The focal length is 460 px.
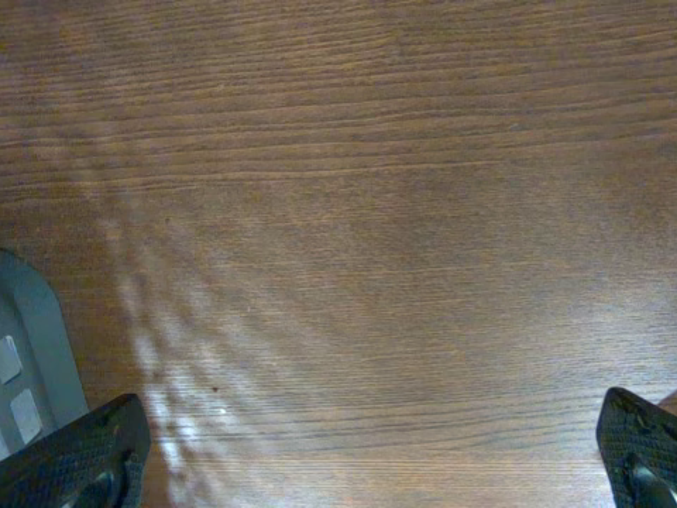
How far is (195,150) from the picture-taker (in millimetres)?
241

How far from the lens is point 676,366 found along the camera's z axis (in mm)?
229

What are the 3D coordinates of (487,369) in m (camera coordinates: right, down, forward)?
(0.083, 0.064, 0.250)

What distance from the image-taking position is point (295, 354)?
0.27 m

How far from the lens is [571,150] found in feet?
0.68

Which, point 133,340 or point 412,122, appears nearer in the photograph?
point 412,122

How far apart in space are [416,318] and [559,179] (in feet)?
0.33

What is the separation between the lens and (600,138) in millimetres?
203

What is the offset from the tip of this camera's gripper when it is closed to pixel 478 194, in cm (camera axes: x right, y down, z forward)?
(6.2, -6.3, 12.6)

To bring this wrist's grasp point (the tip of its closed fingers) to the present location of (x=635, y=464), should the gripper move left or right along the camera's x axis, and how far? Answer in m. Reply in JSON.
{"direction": "right", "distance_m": 0.046}

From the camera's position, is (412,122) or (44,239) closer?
(412,122)

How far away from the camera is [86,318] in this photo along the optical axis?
0.940 ft

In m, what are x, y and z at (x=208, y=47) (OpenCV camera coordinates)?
(-0.062, -0.099, 0.224)

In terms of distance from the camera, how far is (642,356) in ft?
0.76

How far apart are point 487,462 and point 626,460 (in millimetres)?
212

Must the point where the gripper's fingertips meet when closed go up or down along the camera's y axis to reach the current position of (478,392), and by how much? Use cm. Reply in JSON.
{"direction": "down", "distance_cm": 4.6}

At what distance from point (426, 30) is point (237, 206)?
0.13 m

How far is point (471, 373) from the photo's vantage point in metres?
0.25

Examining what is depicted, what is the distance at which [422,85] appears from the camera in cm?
21.1

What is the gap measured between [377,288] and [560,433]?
0.14m

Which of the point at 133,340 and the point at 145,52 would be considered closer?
the point at 145,52

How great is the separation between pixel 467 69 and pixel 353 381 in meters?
0.18

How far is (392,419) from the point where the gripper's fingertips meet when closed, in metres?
0.19

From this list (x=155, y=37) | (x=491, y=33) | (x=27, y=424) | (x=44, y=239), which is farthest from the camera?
(x=44, y=239)

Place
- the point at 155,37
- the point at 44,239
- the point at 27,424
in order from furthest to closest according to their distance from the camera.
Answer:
the point at 44,239 > the point at 27,424 > the point at 155,37

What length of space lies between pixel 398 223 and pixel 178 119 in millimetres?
123

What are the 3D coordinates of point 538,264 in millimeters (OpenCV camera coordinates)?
(102, 5, 227)
